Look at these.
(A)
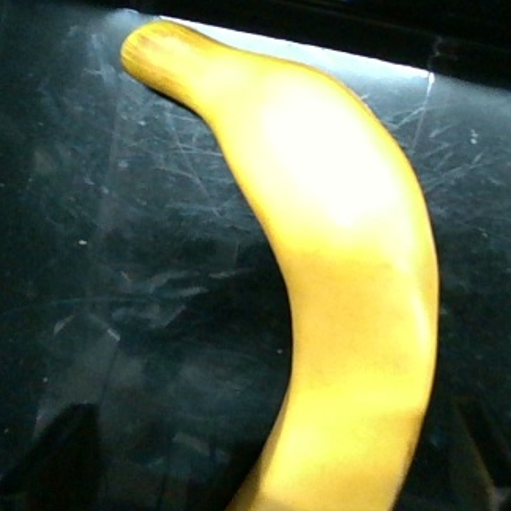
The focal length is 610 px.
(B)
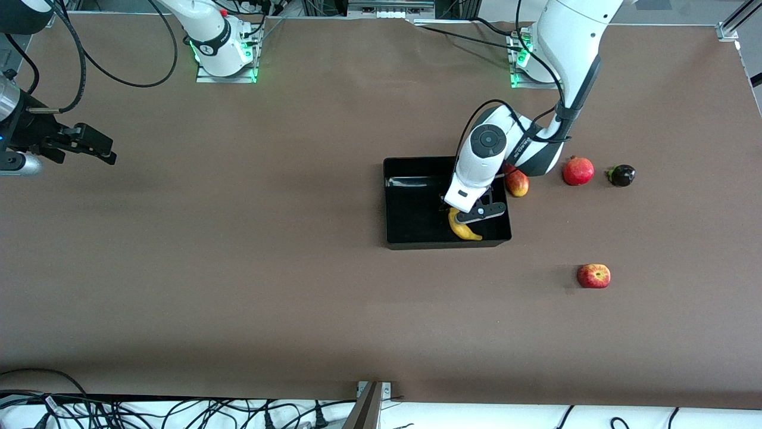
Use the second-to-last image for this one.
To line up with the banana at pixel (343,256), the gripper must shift right.
